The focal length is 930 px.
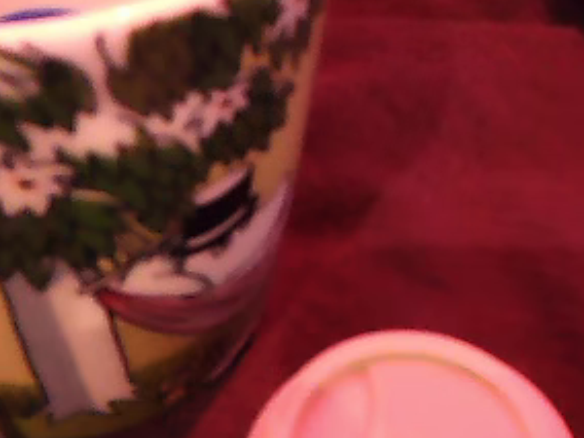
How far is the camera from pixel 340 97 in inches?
7.37

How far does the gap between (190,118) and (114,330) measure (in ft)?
0.115

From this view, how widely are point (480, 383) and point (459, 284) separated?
0.062 meters

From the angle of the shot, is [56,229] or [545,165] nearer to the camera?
[56,229]

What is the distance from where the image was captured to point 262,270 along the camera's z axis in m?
0.138

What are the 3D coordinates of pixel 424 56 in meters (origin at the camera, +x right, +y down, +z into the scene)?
(0.028, -0.034, 0.198)

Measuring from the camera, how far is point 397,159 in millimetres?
180

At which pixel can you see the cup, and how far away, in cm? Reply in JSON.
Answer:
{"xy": [52, 157], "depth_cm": 9.1}

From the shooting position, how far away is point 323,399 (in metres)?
0.101

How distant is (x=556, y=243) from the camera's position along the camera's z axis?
16.9 centimetres

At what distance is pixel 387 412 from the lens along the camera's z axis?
99 mm

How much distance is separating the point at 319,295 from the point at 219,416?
0.029 m

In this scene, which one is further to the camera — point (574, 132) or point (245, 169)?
point (574, 132)

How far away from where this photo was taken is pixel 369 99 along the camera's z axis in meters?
0.188

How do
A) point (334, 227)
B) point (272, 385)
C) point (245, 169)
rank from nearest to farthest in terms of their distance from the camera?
point (245, 169)
point (272, 385)
point (334, 227)

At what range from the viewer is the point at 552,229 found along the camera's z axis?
171 mm

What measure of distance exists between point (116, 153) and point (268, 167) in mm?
27

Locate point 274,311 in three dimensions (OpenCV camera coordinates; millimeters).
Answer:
(-3, 16, 157)
